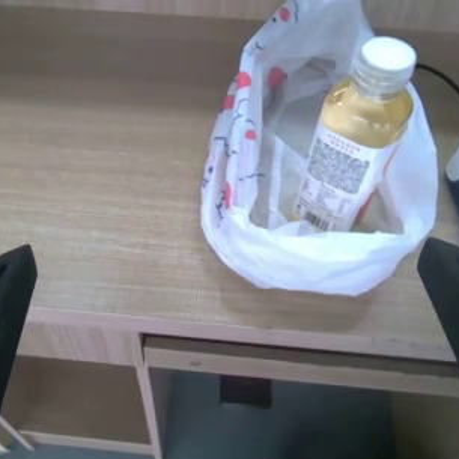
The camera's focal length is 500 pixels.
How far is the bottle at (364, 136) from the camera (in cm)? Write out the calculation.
Physical size ≈ 5.8 cm
Edge pixels: (319, 118), (394, 149)
Size in the image = √((394 - 319)² + (149 - 118)²) = 81 px
Distance from the camera = focal length · physical size / size in the image = 500 · 5.8 / 81 = 35.8 cm
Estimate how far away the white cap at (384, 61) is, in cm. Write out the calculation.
Physical size ≈ 3.9 cm
Edge pixels: (374, 92), (392, 38)
Size in the image = √((392 - 374)² + (92 - 38)²) = 57 px
Distance from the camera = focal length · physical size / size in the image = 500 · 3.9 / 57 = 34.2 cm
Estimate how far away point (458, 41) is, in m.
0.64
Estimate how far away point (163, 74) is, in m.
0.59
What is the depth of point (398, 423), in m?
1.00
